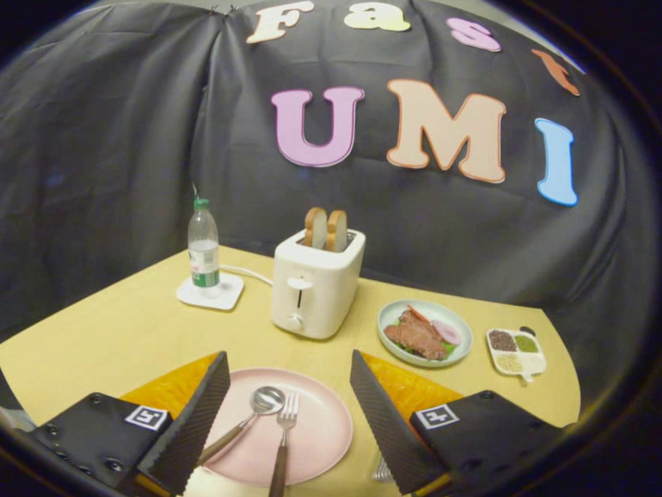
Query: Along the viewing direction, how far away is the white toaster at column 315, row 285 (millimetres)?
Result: 374 mm
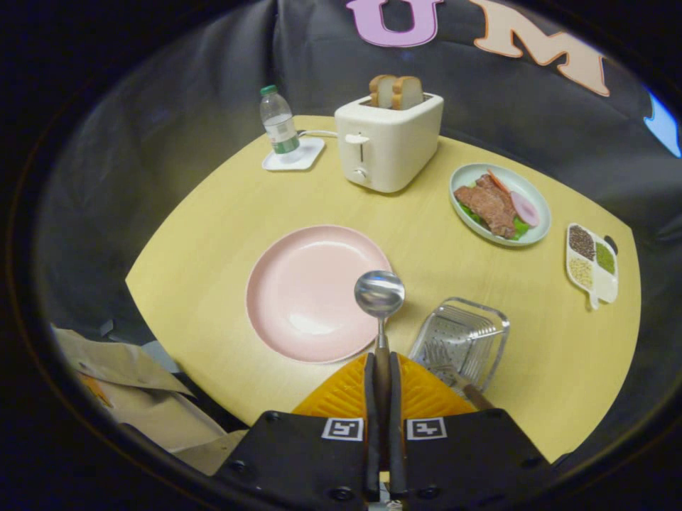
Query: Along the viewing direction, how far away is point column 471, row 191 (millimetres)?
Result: 338 mm
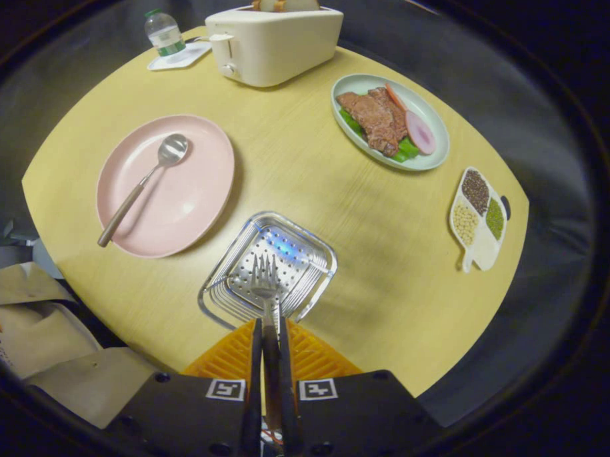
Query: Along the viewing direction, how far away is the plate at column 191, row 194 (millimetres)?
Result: 243 mm
